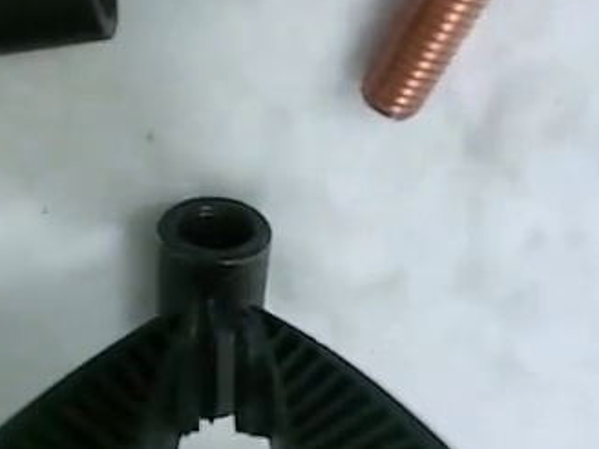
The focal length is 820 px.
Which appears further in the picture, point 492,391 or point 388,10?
point 492,391

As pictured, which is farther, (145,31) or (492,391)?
(492,391)

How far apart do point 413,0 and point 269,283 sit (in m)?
0.051

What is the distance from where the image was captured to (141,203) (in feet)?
0.410

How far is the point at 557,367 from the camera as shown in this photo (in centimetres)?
14.5

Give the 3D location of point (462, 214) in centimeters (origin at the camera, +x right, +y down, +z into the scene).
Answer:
(2.5, -0.2, 12.9)

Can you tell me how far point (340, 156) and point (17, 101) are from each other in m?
0.047

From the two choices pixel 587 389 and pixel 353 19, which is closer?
pixel 353 19

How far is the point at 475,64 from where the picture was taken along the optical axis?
116 millimetres

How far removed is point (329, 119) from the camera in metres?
0.119

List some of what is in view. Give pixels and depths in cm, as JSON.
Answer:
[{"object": "short black sleeve", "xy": [216, 243], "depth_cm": 12.4}]

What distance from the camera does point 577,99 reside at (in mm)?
119

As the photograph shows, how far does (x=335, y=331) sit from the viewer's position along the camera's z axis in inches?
5.50

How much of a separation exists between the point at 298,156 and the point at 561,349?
0.192ft

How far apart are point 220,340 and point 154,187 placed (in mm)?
26

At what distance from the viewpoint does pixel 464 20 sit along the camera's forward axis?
106mm

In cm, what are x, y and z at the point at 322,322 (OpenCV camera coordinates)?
(0.4, 1.6, 13.9)

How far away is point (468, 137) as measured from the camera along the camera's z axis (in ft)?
0.400
